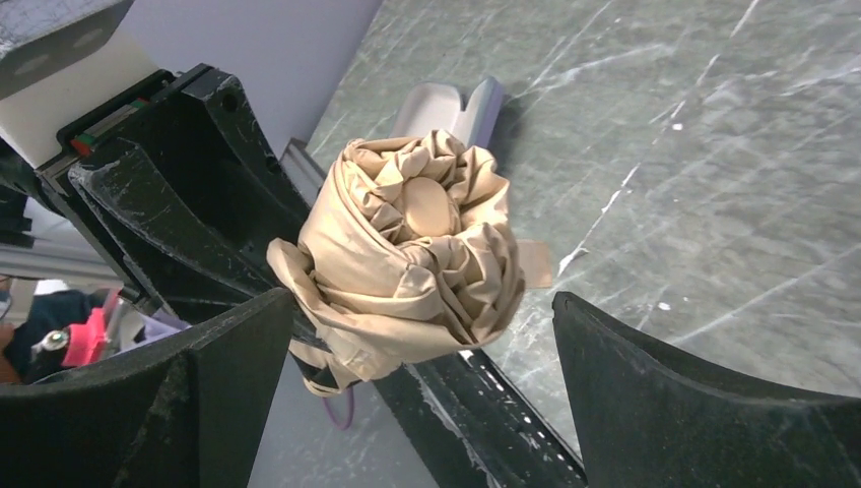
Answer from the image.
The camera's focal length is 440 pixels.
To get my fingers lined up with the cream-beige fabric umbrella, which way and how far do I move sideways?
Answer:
left by 0.2 inches
